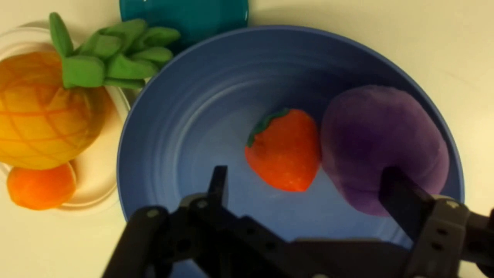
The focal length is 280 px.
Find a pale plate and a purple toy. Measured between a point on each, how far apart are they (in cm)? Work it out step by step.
Pale plate: pixel (94, 174), depth ≈ 28.0 cm
Purple toy: pixel (378, 127), depth ≈ 14.9 cm
Offset in the image plane ≈ 22.4 cm
Depth offset = 28.0 - 14.9 = 13.1 cm
Total distance = √(offset in the image plane² + depth offset²) = √(22.4² + 13.1²) = 25.9 cm
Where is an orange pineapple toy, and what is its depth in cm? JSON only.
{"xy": [42, 116], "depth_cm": 18.2}
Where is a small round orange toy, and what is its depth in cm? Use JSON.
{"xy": [41, 185], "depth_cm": 25.1}
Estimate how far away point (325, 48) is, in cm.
18.6
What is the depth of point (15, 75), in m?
0.182
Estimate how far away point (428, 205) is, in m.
0.121
